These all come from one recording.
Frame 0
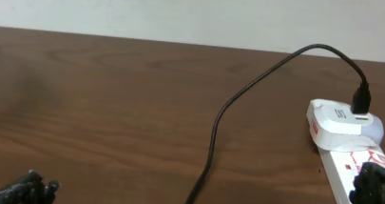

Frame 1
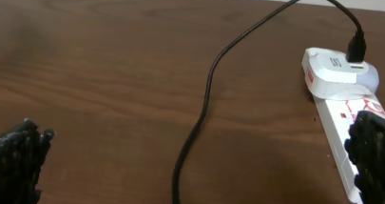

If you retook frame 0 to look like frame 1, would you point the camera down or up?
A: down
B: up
A

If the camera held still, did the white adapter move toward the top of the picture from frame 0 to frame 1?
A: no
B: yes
B

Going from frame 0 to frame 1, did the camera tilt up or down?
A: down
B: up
A

